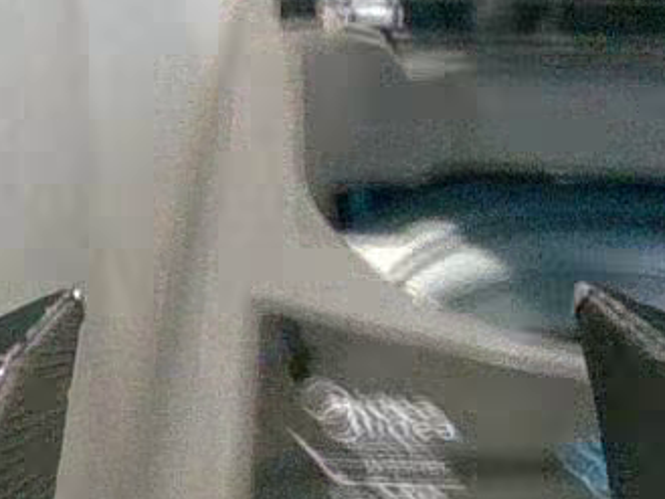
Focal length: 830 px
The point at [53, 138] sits 23.7in from the camera.
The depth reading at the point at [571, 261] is 21.8in.
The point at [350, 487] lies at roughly 7.2in from the camera.
